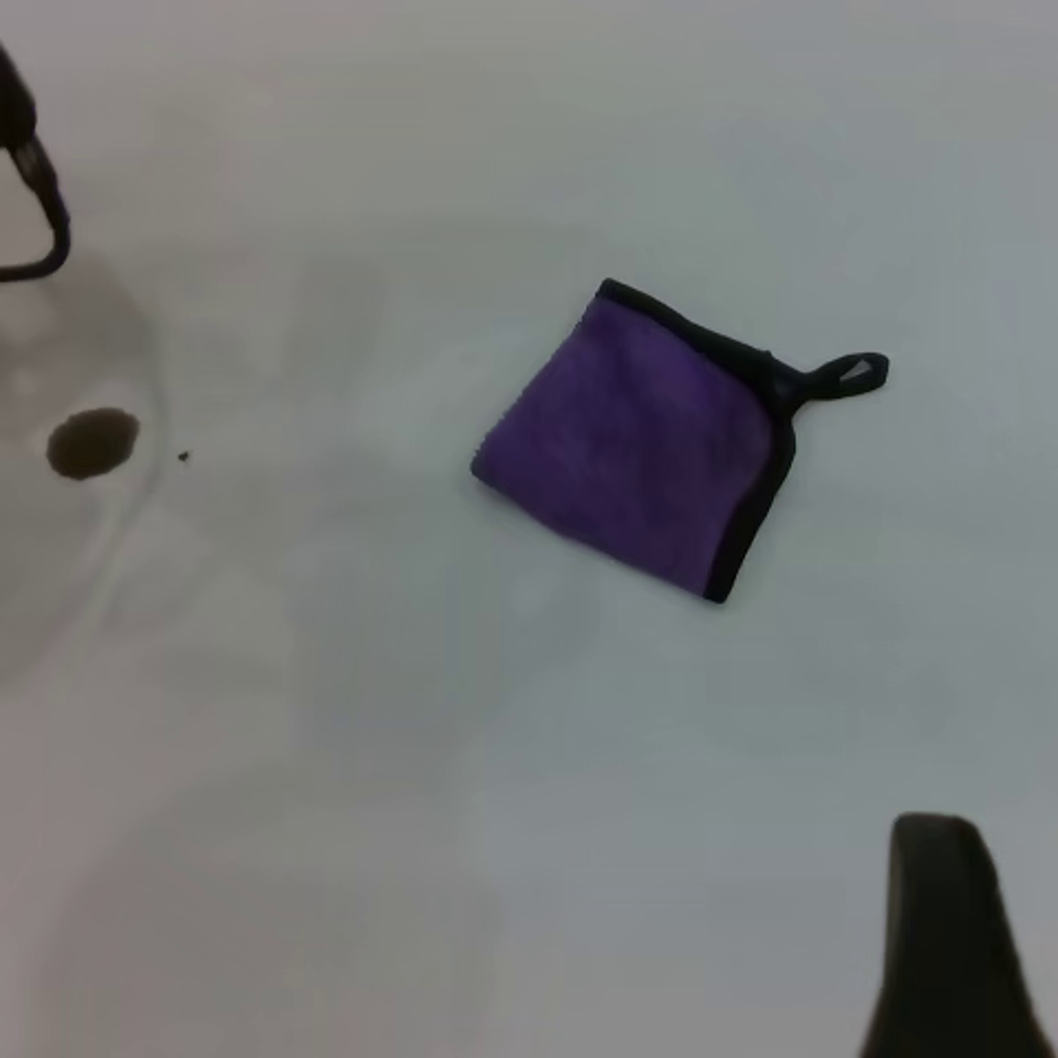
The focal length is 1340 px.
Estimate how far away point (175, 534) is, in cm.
53.4
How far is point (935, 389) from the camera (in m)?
0.582
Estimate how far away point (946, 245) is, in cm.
62.6
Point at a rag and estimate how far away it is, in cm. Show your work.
Location: (629, 455)
Opposite edges: (568, 335), (778, 489)
Size in the image = sqrt((778 - 568)^2 + (489 - 335)^2) = 260 px
Actual size ≈ 11.4 cm
Depth = focal length * actual size / size in the image = 1340 * 11.4 / 260 = 58.8 cm
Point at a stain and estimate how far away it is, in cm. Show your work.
Location: (93, 444)
Opposite edges: (47, 444), (135, 444)
Size in the image = 135 - 47 = 88 px
Actual size ≈ 3.5 cm
Depth = focal length * actual size / size in the image = 1340 * 3.5 / 88 = 53.3 cm
